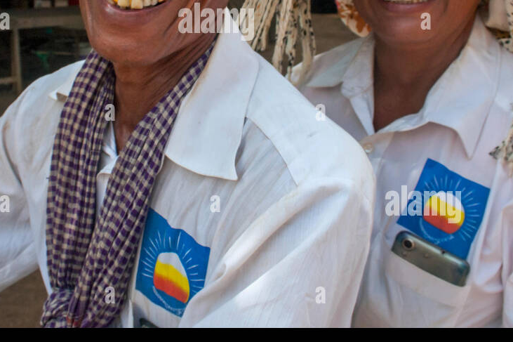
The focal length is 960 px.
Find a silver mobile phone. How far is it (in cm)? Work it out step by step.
Location: (431, 258)
Endpoints: (394, 239), (466, 277)
Size in pixels = √((466 − 394)² + (277 − 239)²) = 81 px
Real size ≈ 6.7 cm
Distance from the camera = focal length × real size / size in pixels = 960 × 6.7 / 81 = 79.4 cm
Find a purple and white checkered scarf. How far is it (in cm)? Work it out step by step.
Location: (123, 206)
Endpoints: (71, 326), (109, 64)
Size in pixels = √((109 − 71)² + (326 − 64)²) = 265 px
Real size ≈ 19.3 cm
Distance from the camera = focal length × real size / size in pixels = 960 × 19.3 / 265 = 69.9 cm
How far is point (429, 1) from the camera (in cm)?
86.7
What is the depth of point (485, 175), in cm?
81.3
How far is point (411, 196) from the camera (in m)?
0.83
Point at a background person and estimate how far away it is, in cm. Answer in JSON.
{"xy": [465, 57], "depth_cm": 87.5}
